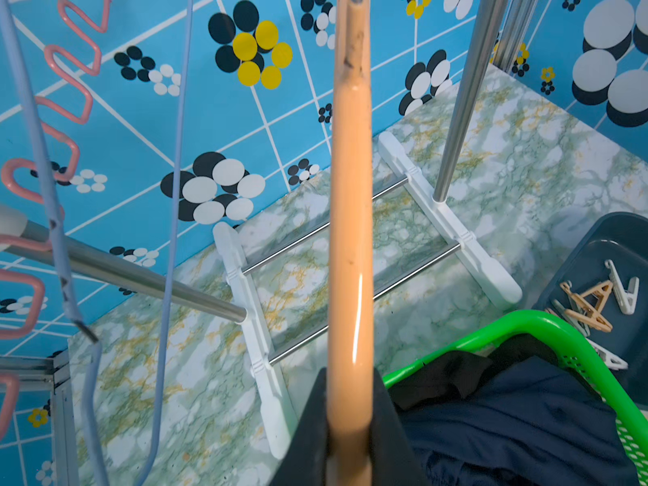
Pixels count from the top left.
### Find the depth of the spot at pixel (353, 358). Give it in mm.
about 69 millimeters

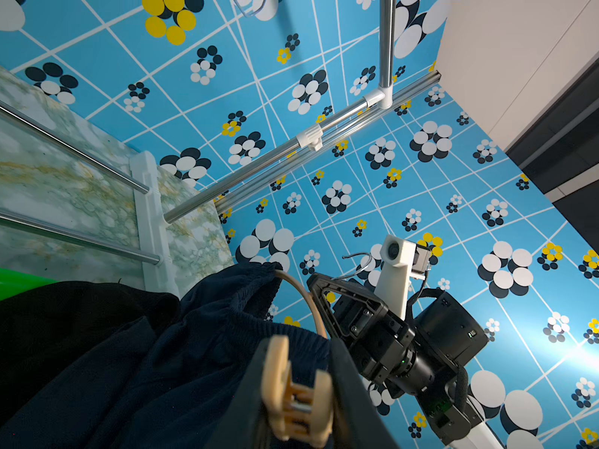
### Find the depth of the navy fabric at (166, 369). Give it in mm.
about 225 millimeters

